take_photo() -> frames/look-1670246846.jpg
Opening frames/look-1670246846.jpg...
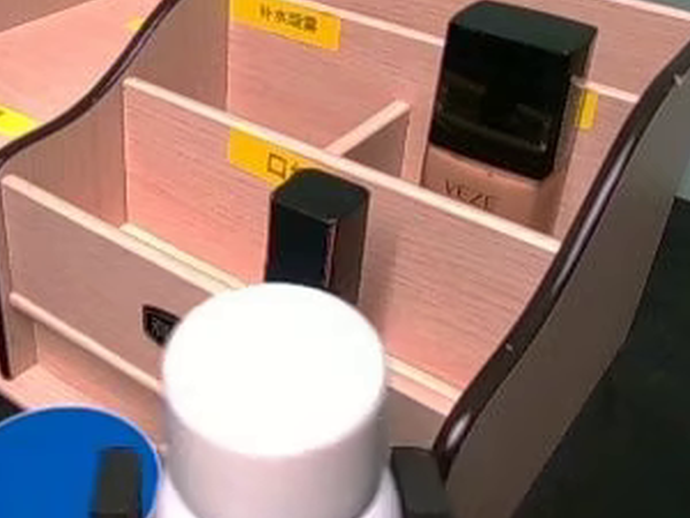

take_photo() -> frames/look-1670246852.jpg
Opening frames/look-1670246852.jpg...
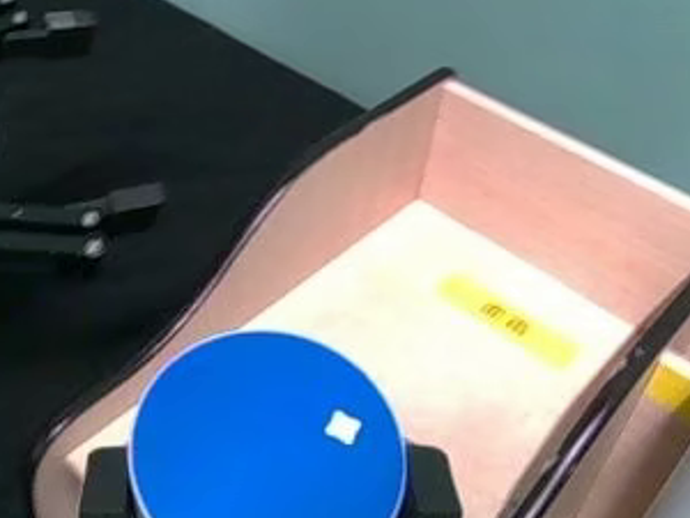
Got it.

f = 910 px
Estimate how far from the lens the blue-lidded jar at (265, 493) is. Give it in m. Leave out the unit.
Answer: 0.149
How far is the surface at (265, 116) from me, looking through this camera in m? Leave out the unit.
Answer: 0.535
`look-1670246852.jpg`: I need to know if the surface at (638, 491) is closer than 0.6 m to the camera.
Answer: Yes.
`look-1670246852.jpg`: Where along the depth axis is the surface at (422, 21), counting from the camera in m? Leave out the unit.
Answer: 0.504
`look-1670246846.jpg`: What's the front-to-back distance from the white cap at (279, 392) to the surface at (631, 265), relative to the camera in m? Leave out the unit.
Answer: 0.187
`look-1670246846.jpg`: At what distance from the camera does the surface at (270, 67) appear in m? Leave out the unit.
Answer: 0.344
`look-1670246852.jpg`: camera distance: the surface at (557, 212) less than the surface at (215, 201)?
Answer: Yes.
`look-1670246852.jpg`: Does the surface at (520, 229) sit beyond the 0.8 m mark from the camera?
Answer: No.
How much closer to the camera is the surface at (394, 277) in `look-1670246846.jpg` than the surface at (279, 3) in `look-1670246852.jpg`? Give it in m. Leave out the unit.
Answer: 0.287
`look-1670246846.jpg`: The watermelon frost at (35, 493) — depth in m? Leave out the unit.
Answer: 0.222
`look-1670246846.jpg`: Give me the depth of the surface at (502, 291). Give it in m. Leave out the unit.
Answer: 0.257
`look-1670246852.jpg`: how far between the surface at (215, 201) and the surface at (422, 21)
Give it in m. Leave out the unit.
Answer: 0.153
